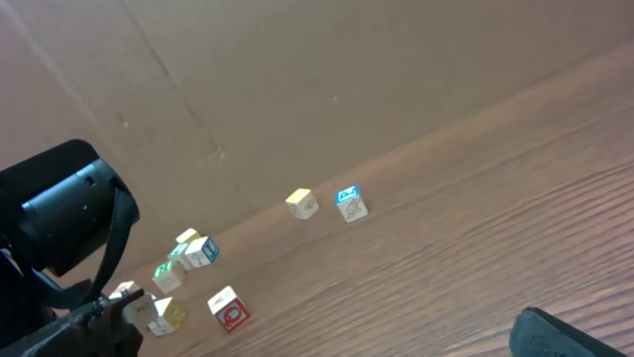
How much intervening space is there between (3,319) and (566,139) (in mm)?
504

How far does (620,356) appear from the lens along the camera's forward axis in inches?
2.66

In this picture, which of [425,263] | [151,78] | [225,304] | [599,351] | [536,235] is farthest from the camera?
[151,78]

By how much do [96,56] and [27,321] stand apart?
1.458 ft

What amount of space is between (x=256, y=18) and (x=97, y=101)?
264 millimetres

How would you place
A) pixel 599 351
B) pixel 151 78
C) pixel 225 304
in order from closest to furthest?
pixel 599 351 < pixel 225 304 < pixel 151 78

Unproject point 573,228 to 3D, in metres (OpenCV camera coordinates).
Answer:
(0.211, 0.041, 0.327)

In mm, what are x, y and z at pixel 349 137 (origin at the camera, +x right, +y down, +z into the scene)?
(51, -63, 621)

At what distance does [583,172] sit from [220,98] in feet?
1.515

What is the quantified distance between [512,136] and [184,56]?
44.9 centimetres

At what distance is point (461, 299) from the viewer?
0.322 metres

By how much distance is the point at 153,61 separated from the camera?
0.567m

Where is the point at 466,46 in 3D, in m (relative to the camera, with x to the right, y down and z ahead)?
(0.214, -0.188, 0.572)

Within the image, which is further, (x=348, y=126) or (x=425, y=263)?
(x=348, y=126)

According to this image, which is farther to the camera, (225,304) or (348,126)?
(348,126)

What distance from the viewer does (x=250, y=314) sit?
0.436 m

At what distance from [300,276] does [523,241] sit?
0.233 meters

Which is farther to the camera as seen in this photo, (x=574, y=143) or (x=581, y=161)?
(x=574, y=143)

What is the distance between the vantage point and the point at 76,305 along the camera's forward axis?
0.792 feet

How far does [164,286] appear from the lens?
22.24 inches

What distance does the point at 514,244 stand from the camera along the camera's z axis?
344 millimetres

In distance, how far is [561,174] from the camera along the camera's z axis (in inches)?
15.35

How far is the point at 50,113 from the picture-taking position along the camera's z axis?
23.40 inches
